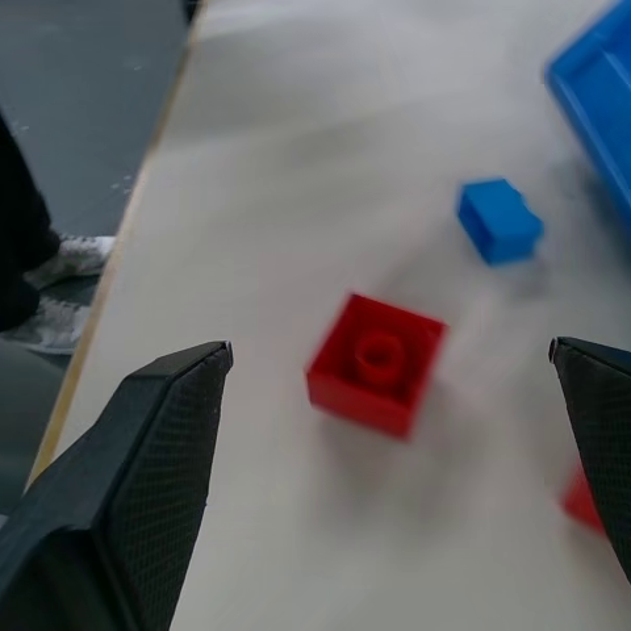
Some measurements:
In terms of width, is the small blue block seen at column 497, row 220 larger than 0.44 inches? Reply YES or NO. YES
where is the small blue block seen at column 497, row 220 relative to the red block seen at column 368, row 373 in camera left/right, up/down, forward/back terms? Right: 1.9 inches, then up: 2.1 inches, then forward: 1.9 inches
